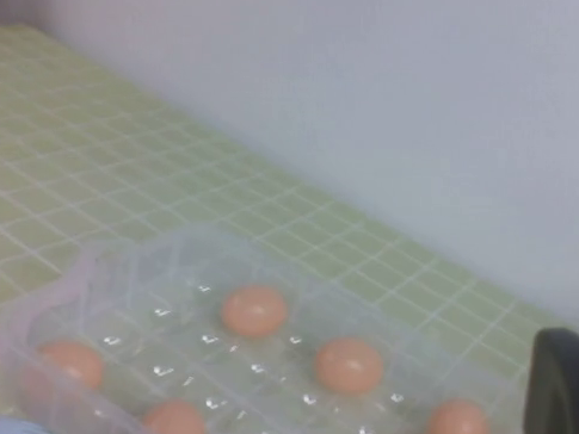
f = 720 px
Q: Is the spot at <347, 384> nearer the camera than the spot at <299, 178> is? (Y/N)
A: Y
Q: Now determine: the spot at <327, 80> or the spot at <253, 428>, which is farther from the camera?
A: the spot at <327, 80>
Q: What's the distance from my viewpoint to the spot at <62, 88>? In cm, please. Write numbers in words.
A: ninety-seven centimetres
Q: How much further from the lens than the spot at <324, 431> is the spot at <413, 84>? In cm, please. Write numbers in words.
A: twenty-six centimetres
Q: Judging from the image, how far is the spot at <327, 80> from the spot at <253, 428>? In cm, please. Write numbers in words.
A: forty-six centimetres
